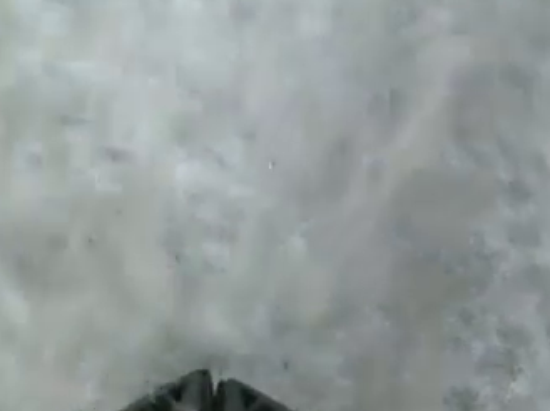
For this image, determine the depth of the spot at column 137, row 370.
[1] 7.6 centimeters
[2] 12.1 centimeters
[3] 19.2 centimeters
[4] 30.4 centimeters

[2] 12.1 centimeters

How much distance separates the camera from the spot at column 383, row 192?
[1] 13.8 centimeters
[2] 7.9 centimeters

[1] 13.8 centimeters

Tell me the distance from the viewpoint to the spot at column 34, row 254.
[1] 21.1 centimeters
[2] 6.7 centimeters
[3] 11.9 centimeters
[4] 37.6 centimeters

[3] 11.9 centimeters

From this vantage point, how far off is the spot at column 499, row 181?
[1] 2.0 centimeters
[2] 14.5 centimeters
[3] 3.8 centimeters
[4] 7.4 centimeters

[2] 14.5 centimeters

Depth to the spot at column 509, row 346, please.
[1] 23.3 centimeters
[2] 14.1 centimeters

[2] 14.1 centimeters

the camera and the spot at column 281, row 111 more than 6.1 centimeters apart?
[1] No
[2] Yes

[2] Yes

